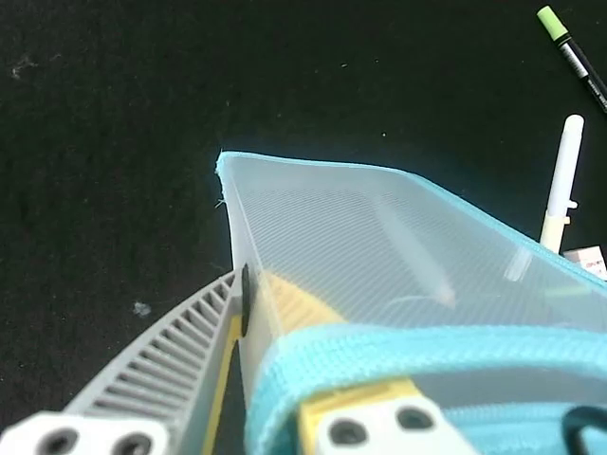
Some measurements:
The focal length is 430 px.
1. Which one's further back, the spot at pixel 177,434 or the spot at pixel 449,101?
the spot at pixel 449,101
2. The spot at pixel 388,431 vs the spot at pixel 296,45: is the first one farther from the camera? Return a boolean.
false
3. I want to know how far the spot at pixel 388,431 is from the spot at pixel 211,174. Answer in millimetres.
270 mm
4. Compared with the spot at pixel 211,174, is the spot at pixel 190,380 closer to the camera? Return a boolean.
true
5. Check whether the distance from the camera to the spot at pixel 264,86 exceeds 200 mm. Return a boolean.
true
